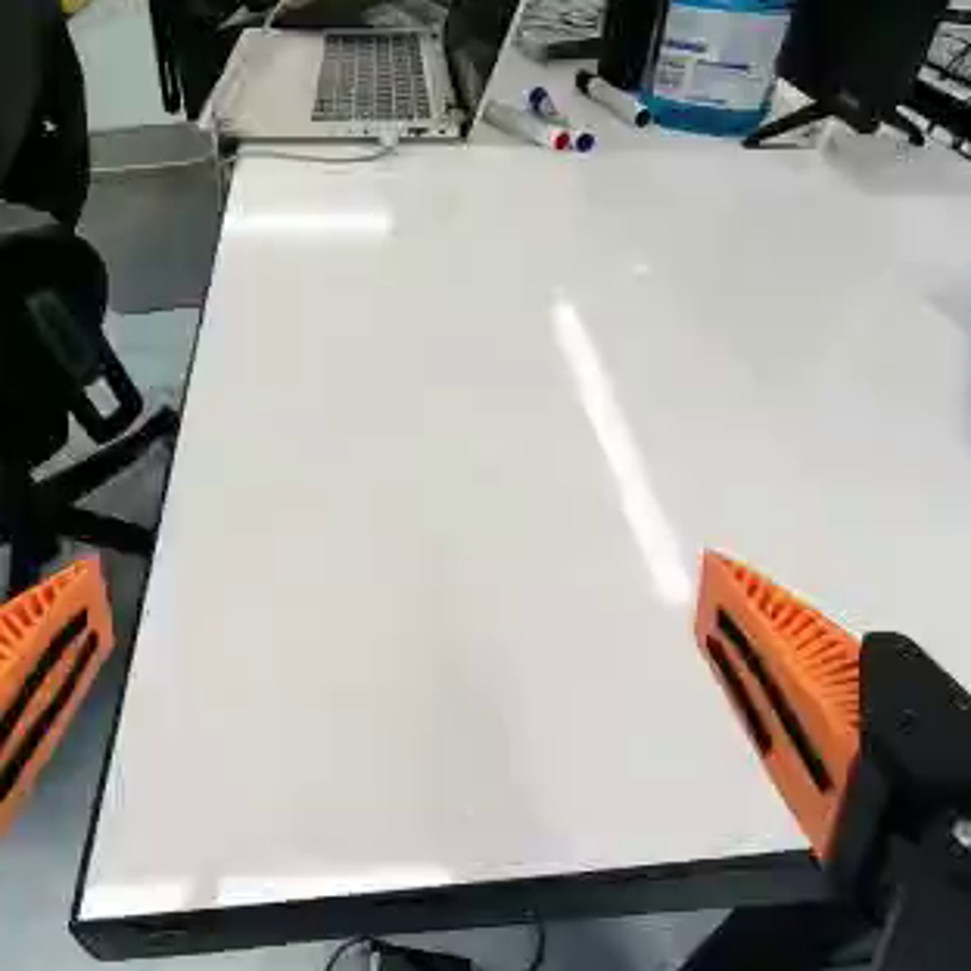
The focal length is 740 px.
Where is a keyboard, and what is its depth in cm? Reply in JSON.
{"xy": [368, 76], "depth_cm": 71.0}
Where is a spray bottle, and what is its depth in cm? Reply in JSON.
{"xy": [729, 4], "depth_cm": 58.3}
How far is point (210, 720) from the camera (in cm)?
22.2
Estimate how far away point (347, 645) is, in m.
0.247
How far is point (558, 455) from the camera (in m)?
0.329
